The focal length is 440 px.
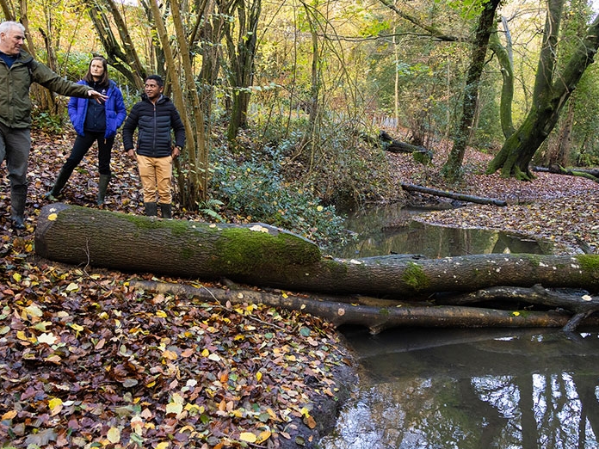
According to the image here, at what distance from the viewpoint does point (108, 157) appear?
6236 mm

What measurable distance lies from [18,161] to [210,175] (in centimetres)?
330

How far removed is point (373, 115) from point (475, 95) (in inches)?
285

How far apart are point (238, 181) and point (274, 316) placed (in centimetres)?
407

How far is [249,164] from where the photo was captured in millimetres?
9784

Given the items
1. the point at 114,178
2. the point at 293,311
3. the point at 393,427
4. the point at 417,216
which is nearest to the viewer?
the point at 393,427

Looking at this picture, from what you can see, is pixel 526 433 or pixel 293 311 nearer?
pixel 526 433

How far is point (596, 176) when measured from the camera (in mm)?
26024

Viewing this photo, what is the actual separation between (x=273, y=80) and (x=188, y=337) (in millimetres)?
11115

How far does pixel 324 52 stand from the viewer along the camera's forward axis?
10.0 metres

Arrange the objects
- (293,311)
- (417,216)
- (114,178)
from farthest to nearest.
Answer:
(417,216)
(114,178)
(293,311)

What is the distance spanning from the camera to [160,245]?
489 centimetres

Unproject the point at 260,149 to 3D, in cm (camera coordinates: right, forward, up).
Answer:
(-114, 1276, 217)

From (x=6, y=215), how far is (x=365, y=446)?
4.82 meters

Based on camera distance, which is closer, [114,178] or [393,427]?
[393,427]

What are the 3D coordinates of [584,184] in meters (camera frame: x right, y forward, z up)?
(14.48, 23.05, 2.04)

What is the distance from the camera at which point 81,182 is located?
23.6 feet

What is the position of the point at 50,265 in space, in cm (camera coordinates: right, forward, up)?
(-263, 462, -43)

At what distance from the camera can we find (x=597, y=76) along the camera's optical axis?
27990 millimetres

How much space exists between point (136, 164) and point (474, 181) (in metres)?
14.9

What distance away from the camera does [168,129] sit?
606cm

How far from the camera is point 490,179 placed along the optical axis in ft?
66.0

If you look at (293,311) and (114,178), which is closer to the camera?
(293,311)
